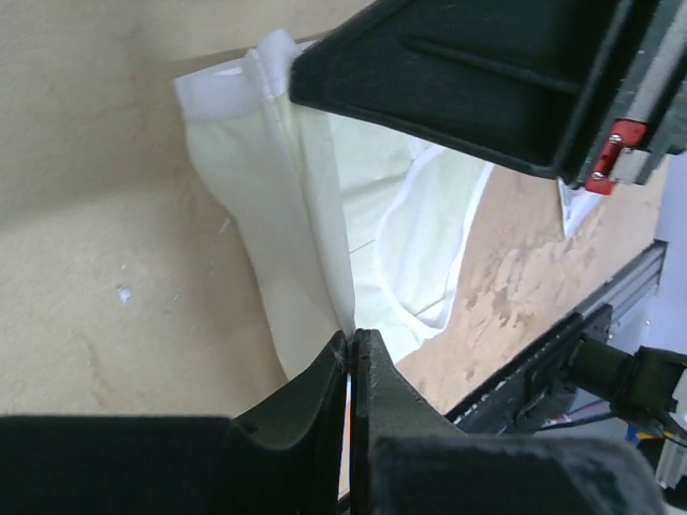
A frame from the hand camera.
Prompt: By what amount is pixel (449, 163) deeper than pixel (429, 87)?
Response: 186 millimeters

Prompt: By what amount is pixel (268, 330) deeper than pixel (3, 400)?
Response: 71 millimeters

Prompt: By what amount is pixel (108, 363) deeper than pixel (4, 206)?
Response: 39 millimeters

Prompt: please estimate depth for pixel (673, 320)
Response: 715 millimeters

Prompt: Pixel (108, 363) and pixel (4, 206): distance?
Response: 79 millimeters

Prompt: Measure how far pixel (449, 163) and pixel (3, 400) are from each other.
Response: 268 millimeters

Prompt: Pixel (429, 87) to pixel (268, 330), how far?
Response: 179 millimeters

